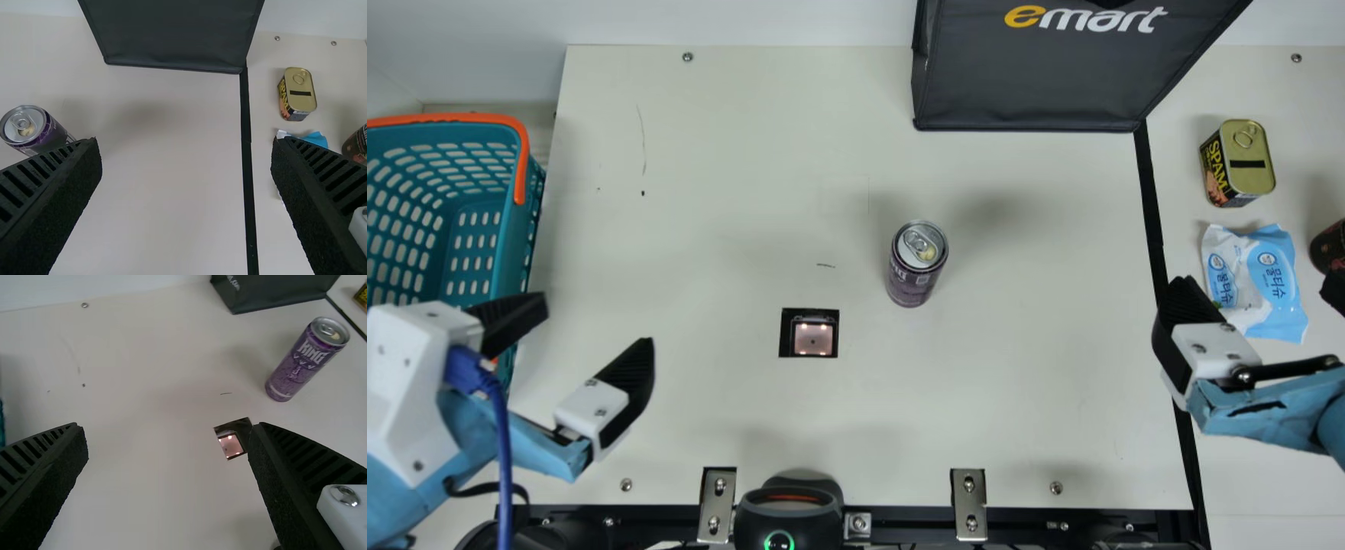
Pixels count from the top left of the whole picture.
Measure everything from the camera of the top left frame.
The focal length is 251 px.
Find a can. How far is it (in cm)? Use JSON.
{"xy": [37, 130], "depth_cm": 29.8}
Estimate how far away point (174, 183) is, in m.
0.430
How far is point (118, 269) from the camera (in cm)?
37.1
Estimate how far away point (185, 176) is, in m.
0.436
